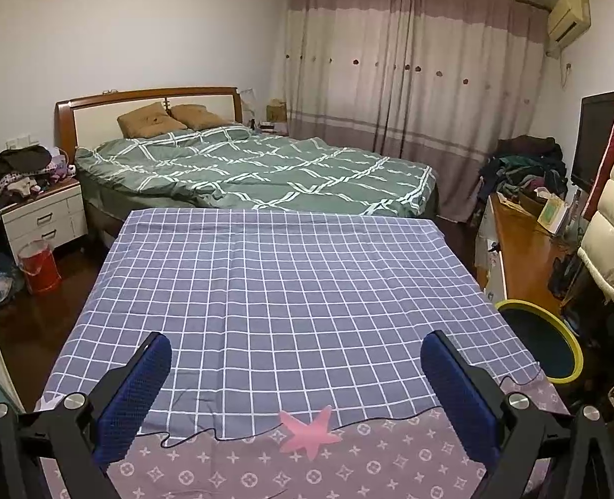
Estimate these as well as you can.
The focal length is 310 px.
Input: What is the distance between the camera and the surface at (250, 23)?
[A] 2.7 m [B] 0.9 m [C] 4.6 m [D] 1.6 m
Output: A
Input: Distance of the pink star near (308, 429) relative to the bench near (274, 283)? No need to be exact.
Output: 0.2 m
Input: Please estimate how far the surface at (250, 23) lies from the surface at (160, 41).
[A] 2.2 m [B] 1.2 m
Output: B
Input: Give me the depth of the bench near (274, 283).
[A] 0.4 m [B] 0.7 m
Output: A
Input: Q: distance between the surface at (83, 180) and the surface at (520, 406)?
[A] 3.4 m [B] 2.1 m [C] 1.3 m
Output: B
Input: Identify the one closer to the camera: the pink star near (308, 429) or the surface at (83, 180).
[A] the pink star near (308, 429) [B] the surface at (83, 180)
Output: A
Input: How far away does the surface at (160, 41) sit from the point where this was shot?
[A] 1.3 m [B] 2.0 m
Output: B
